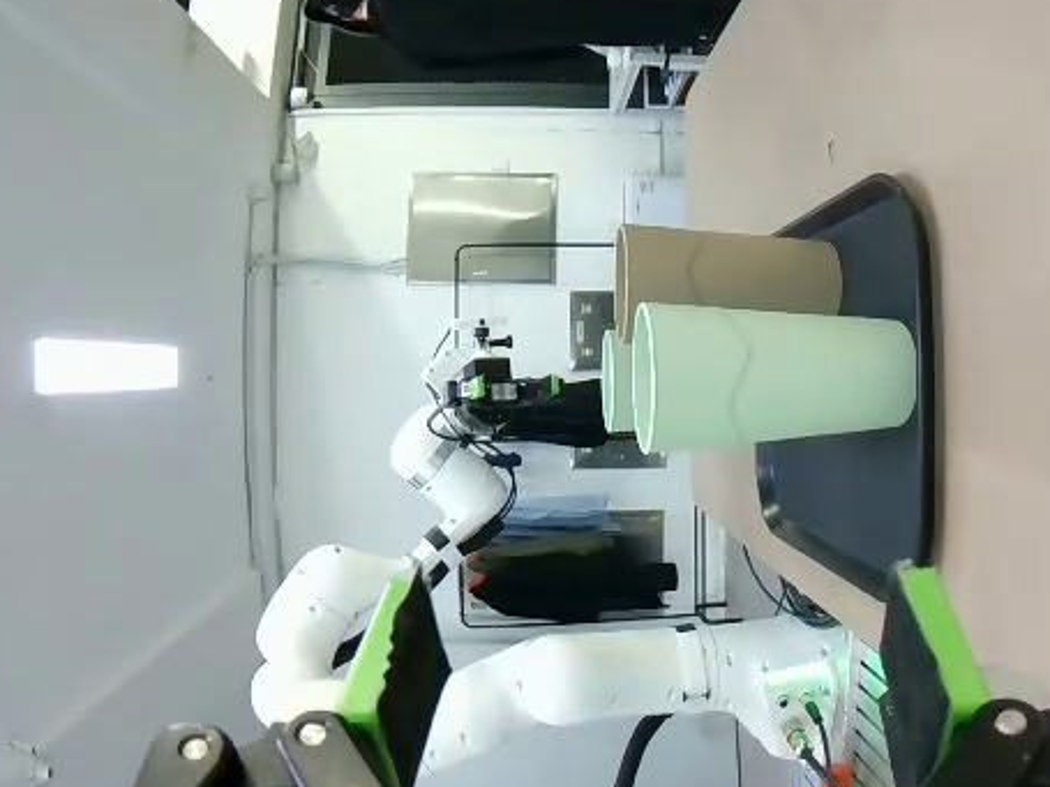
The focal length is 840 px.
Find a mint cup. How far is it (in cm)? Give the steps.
Location: (728, 379)
Opposite edges: (775, 312), (775, 439)
Apparent size = 439 - 312 = 127 px
Actual size ≈ 7.2 cm
Distance = focal length × actual size / apparent size = 840 × 7.2 / 127 = 47.6 cm
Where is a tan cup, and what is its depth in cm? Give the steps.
Location: (663, 264)
Opposite edges: (617, 283), (841, 283)
Apparent size = 841 - 617 = 224 px
Actual size ≈ 16.0 cm
Distance = focal length × actual size / apparent size = 840 × 16.0 / 224 = 60.0 cm
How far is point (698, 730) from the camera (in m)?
4.247
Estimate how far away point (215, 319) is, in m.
3.571
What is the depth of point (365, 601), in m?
1.033
